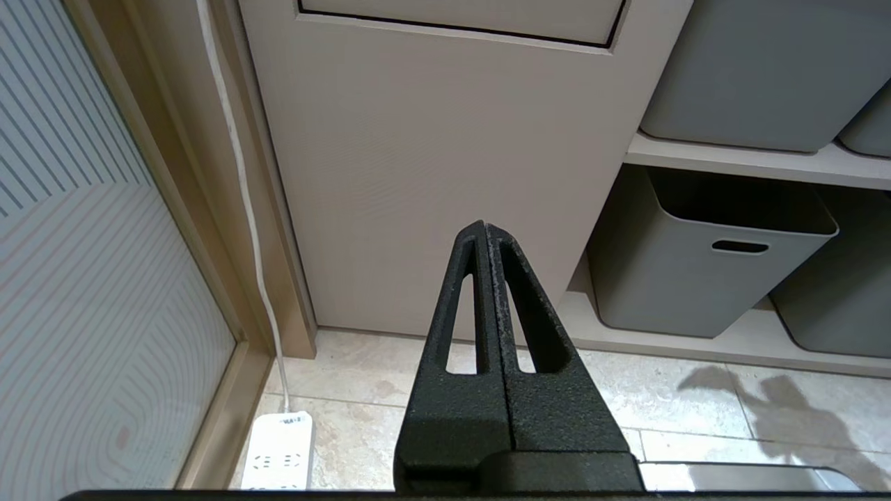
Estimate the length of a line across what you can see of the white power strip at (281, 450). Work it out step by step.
Real size: about 9.6 cm
Edges: (248, 450), (311, 451)
Size in the image = sqrt((311 - 248)^2 + (451 - 450)^2) = 63 px
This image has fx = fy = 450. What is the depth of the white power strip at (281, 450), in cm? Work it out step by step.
Distance = focal length * real size / size in the image = 450 * 9.6 / 63 = 68.6 cm
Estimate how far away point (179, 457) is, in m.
0.59
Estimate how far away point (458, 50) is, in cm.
44.3
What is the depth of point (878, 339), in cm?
77.8
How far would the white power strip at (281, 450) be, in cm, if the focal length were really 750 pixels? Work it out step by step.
Distance = focal length * real size / size in the image = 750 * 9.6 / 63 = 114.3 cm
